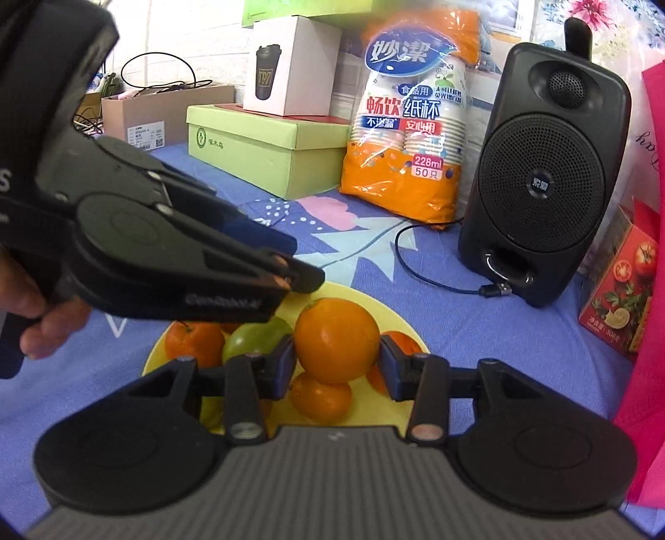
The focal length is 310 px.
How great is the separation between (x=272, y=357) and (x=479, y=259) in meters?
0.23

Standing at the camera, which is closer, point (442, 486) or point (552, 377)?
point (442, 486)

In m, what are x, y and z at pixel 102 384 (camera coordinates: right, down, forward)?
(-0.153, 0.078, 0.148)

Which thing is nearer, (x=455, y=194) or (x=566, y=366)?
(x=566, y=366)

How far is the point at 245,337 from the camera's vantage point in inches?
6.52

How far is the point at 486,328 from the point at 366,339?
14.9cm

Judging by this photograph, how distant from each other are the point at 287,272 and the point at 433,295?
144 mm

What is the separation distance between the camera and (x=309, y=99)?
39.2 cm

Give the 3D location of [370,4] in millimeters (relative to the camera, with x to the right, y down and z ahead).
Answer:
(38, -289, 248)

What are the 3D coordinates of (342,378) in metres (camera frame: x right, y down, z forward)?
(0.003, 0.046, 0.122)

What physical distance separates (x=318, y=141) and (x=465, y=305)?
9.39 inches

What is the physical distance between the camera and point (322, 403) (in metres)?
0.12

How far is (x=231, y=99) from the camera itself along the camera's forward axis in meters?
0.58

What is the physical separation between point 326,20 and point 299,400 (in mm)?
426

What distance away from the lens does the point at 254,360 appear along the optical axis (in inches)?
3.89

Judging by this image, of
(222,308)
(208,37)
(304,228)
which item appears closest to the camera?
(222,308)

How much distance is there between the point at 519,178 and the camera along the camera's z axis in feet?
0.71

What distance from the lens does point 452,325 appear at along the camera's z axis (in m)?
0.23

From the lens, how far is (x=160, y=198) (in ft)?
0.37

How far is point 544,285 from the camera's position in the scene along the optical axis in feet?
0.76

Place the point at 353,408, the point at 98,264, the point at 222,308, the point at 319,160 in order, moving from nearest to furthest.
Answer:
1. the point at 98,264
2. the point at 222,308
3. the point at 353,408
4. the point at 319,160

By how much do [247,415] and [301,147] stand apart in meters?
0.31

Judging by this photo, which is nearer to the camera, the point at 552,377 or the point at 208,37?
the point at 552,377
